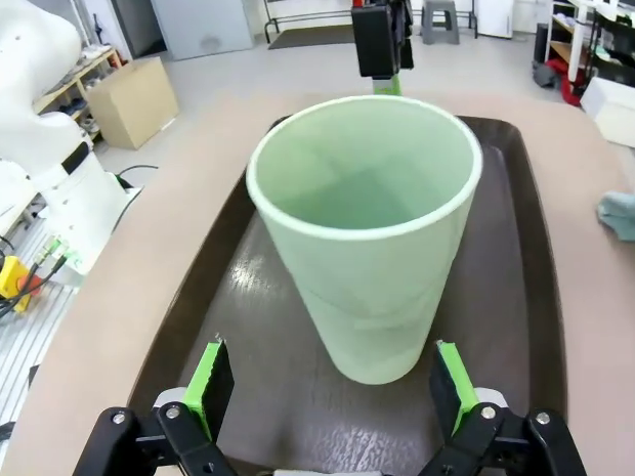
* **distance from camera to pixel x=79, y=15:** 87.6 in
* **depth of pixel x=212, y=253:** 12.3 in
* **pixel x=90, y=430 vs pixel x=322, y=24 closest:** pixel x=90, y=430
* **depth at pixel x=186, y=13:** 119.7 in
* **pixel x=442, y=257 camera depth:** 4.8 in
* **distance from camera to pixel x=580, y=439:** 6.9 in
